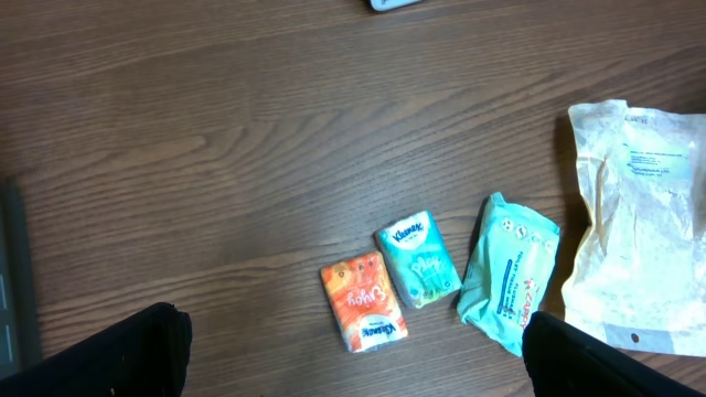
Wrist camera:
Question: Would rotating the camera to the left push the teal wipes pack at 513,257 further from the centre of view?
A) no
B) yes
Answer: B

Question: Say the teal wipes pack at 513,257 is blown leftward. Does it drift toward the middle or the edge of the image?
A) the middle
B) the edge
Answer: A

